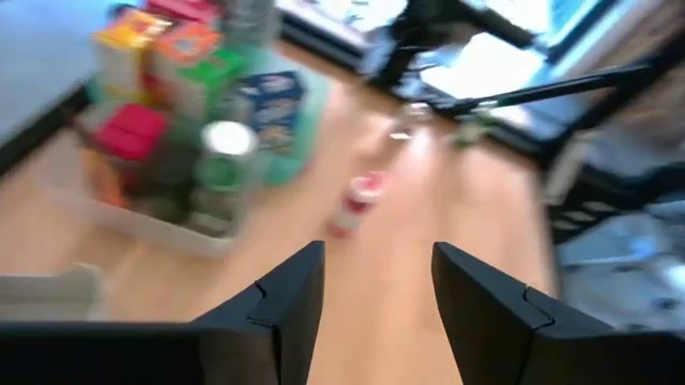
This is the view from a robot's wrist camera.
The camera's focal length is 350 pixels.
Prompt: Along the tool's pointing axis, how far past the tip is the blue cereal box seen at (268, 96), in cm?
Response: About 30.3 cm.

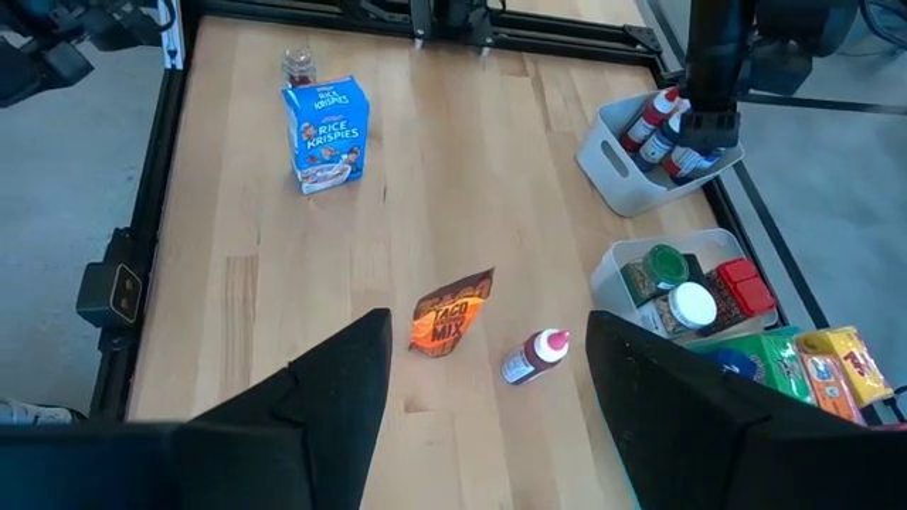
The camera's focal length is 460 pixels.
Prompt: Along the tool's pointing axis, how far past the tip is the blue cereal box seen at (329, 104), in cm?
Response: About 36.3 cm.

